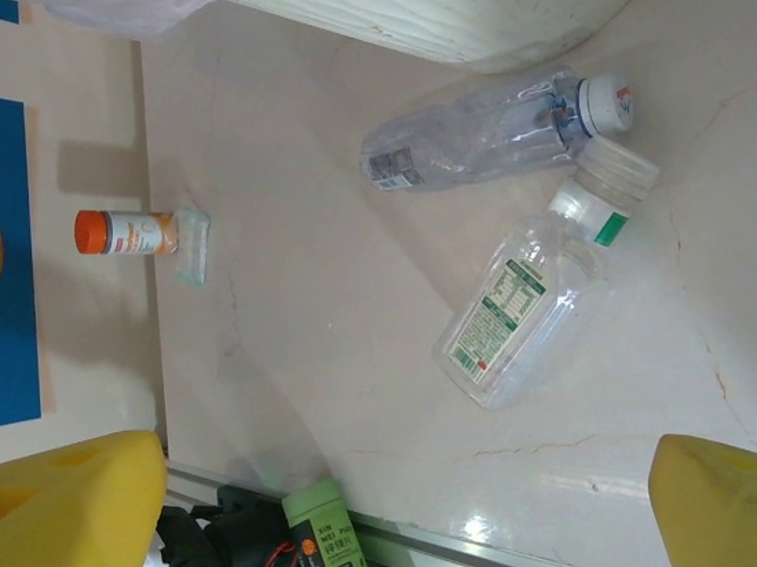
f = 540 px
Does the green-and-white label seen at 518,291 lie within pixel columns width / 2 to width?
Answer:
yes
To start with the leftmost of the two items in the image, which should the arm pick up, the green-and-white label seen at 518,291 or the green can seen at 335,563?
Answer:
the green can
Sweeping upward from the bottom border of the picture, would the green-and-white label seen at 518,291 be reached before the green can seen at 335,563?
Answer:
no
